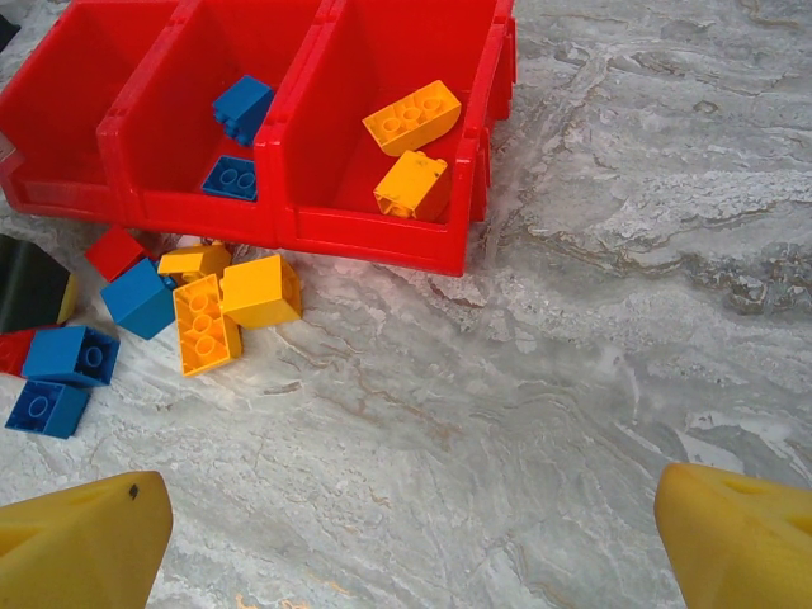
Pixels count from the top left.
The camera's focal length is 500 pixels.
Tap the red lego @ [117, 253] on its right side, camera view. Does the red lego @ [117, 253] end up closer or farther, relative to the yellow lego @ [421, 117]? Farther
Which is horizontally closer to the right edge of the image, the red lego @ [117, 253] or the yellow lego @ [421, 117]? The yellow lego
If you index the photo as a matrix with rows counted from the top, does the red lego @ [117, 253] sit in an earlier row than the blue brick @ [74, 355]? Yes
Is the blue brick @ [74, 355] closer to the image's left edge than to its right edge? Yes
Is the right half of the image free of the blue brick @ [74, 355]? Yes
